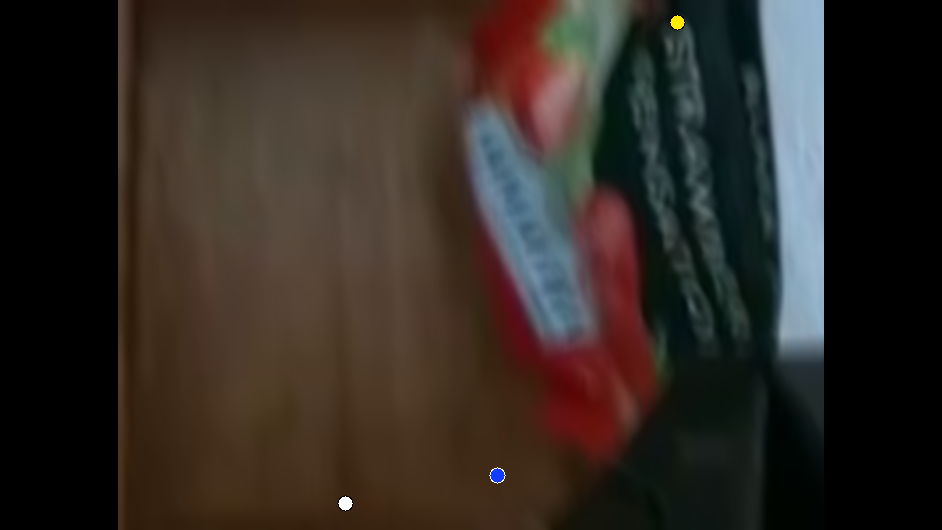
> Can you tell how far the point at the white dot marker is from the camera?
17.5 centimetres
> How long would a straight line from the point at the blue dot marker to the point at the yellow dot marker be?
8.1 centimetres
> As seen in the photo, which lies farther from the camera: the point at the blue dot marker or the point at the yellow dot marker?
the point at the blue dot marker
